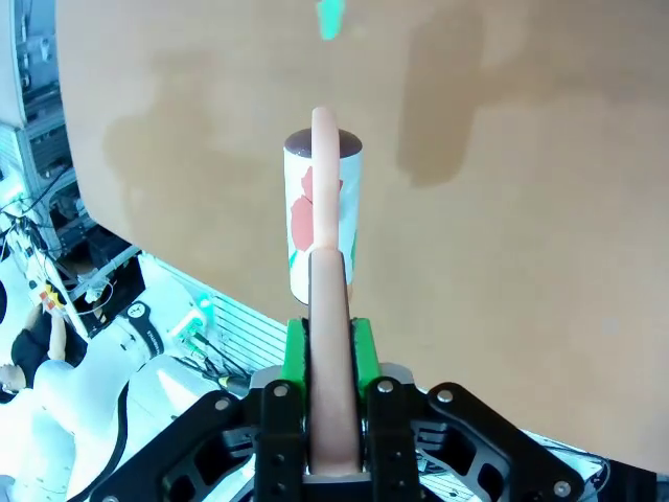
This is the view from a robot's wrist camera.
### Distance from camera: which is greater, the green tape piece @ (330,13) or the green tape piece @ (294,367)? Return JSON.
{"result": "green tape piece @ (330,13)"}

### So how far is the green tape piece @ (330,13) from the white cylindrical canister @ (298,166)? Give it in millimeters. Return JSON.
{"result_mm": 181}

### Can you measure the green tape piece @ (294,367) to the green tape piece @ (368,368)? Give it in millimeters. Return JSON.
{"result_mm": 25}

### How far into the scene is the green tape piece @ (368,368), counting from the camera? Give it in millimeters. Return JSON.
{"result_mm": 122}

